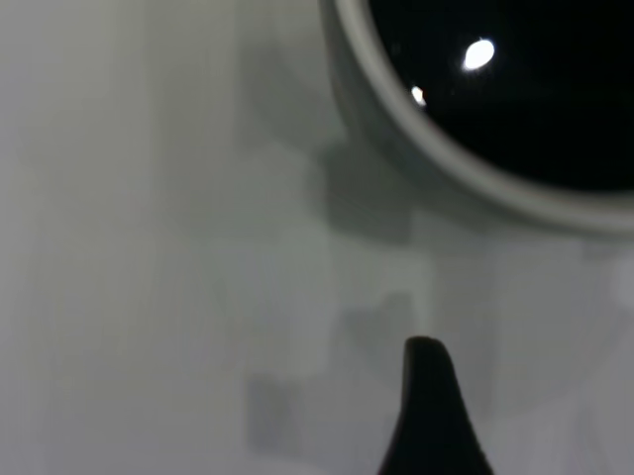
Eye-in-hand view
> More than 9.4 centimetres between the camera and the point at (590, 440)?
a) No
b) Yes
b) Yes
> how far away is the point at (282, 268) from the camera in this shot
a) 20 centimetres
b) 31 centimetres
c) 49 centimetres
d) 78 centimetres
a) 20 centimetres
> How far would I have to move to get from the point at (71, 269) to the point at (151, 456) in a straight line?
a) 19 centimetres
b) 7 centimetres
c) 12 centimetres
b) 7 centimetres
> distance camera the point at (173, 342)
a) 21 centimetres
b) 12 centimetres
a) 21 centimetres
